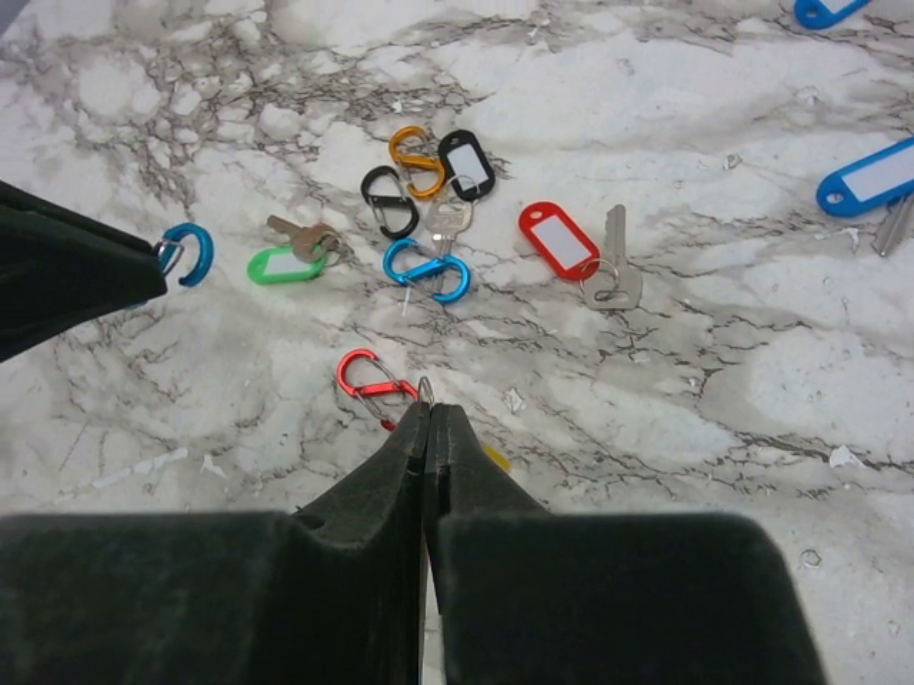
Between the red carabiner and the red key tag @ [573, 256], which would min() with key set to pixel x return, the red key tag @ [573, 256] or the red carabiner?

the red carabiner

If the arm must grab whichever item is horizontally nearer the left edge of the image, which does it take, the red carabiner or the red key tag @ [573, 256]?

the red carabiner

